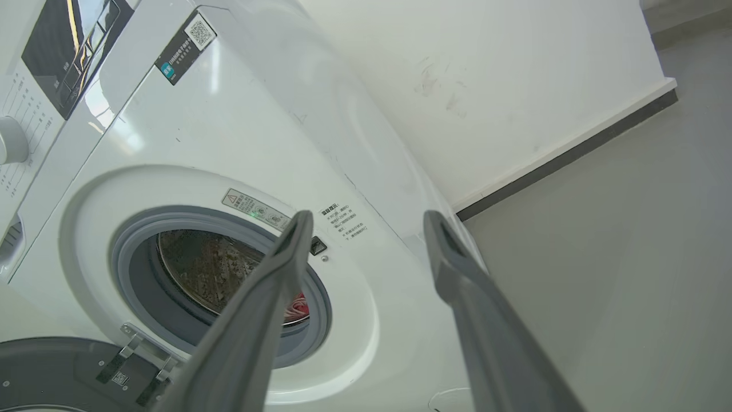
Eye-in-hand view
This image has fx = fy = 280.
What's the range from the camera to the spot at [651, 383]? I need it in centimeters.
40.4 cm
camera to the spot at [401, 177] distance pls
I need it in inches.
20.3 in
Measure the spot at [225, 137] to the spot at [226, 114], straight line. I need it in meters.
0.024 m
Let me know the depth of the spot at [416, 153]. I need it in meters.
0.921 m
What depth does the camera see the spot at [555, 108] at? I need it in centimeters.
80.2 cm
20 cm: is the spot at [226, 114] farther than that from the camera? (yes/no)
yes
